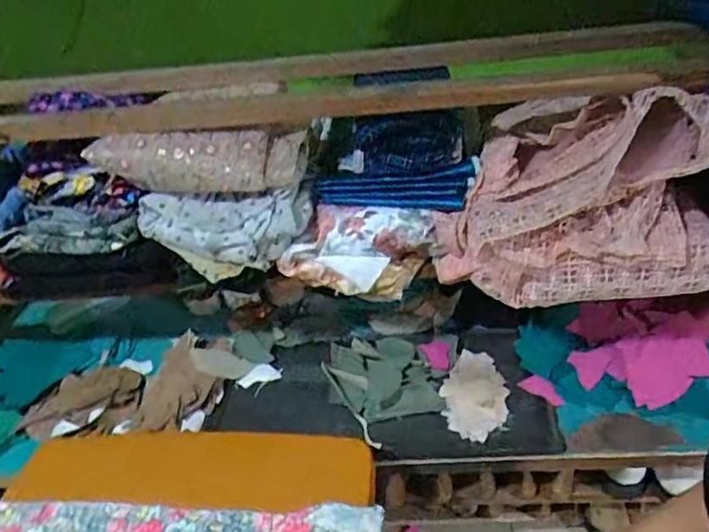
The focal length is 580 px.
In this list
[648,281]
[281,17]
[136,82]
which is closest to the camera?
[648,281]

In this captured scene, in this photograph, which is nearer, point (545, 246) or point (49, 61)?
point (545, 246)

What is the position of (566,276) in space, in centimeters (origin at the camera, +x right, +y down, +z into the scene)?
(24.3, 1.2, 65.9)

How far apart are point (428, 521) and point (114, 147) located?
96.3cm

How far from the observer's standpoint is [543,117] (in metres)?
0.729

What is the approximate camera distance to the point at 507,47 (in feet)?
2.386

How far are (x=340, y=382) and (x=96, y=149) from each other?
18.61 inches

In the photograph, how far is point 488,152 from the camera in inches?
28.15

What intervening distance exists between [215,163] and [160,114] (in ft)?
0.302

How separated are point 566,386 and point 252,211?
0.541 m

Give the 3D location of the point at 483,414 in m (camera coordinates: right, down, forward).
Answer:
(0.188, 0.217, 0.842)

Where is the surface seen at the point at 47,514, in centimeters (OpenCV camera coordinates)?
(-37.0, 30.1, 72.7)

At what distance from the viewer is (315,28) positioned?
3.414 feet

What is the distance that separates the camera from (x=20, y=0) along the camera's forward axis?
2.821 ft

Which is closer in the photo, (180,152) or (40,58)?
(180,152)

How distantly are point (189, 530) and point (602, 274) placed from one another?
21.73 inches

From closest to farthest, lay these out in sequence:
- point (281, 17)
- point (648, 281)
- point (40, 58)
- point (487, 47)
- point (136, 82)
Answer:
point (648, 281), point (487, 47), point (136, 82), point (40, 58), point (281, 17)

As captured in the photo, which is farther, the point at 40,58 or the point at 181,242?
the point at 40,58

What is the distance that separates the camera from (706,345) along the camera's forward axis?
2.863 feet

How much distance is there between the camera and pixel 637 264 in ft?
2.064

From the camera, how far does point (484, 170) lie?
0.701m

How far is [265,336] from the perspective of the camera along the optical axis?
1036 millimetres

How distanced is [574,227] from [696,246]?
5.32 inches
